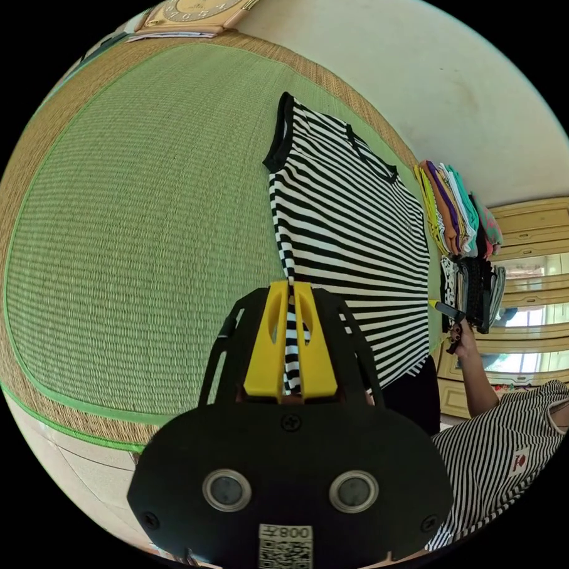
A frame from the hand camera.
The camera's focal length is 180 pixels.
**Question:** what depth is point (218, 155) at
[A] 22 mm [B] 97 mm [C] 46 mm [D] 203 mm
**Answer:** [D]

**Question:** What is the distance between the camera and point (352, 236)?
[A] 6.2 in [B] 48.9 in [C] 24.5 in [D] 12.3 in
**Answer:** [D]

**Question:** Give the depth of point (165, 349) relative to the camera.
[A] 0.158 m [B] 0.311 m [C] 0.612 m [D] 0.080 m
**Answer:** [A]

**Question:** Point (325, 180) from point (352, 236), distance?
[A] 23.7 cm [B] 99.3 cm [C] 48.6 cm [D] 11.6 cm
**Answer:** [D]

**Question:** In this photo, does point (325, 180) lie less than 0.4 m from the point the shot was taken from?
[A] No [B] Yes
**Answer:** [B]

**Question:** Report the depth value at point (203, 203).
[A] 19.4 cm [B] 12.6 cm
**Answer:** [A]

